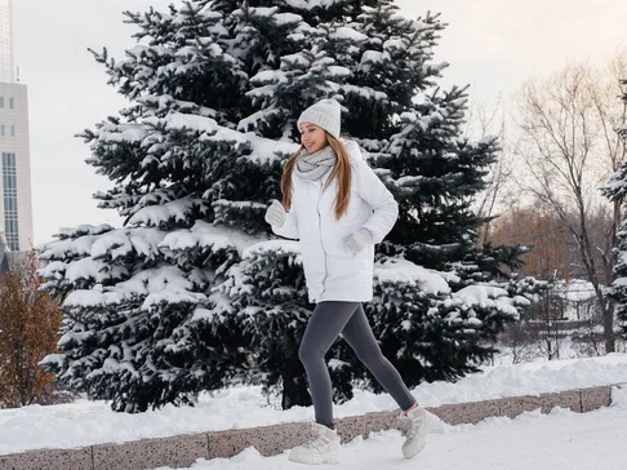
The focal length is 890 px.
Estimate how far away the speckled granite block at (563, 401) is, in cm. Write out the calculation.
Endpoints: (540, 398), (580, 395)
Actual size ≈ 30.6 cm
Apparent size = √((580 - 540)² + (398 - 395)²) = 40 px
Distance = focal length · actual size / apparent size = 890 · 30.6 / 40 = 680.9 cm
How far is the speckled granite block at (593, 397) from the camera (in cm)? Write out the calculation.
Endpoints: (579, 399), (611, 399)
Actual size ≈ 24.4 cm
Apparent size = 611 - 579 = 32 px
Distance = focal length · actual size / apparent size = 890 · 24.4 / 32 = 678.6 cm
